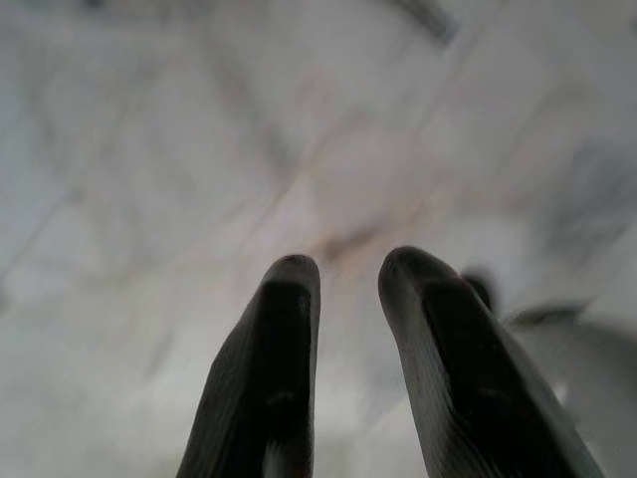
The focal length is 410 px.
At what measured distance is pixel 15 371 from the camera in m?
0.795

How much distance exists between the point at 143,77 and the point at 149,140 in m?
0.131

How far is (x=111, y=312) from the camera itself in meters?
0.770

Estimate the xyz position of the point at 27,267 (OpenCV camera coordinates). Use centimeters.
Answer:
(-58.8, 5.4, 79.9)

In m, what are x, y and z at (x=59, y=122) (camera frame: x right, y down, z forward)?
(-0.531, -0.237, 0.808)

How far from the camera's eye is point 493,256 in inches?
26.64

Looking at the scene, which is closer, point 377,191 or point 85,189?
point 377,191

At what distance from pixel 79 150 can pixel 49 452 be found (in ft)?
1.949

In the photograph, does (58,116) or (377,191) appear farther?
(58,116)

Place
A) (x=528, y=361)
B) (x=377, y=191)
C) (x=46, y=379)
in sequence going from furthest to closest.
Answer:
(x=46, y=379) > (x=377, y=191) > (x=528, y=361)

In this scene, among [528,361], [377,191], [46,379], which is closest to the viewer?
[528,361]

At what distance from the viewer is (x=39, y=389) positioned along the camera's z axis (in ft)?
2.588

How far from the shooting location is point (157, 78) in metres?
0.799

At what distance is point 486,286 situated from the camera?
67.6cm

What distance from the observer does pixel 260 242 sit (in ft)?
2.330

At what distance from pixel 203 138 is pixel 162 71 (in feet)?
0.559

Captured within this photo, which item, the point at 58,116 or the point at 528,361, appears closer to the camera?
the point at 528,361

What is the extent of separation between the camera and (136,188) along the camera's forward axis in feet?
2.585

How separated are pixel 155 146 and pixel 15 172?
29.7 cm

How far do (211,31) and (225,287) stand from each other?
0.508 metres

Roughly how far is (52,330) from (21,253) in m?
0.167

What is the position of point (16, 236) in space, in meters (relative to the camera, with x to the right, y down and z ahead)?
(-0.613, -0.008, 0.804)

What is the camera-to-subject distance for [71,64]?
31.88 inches
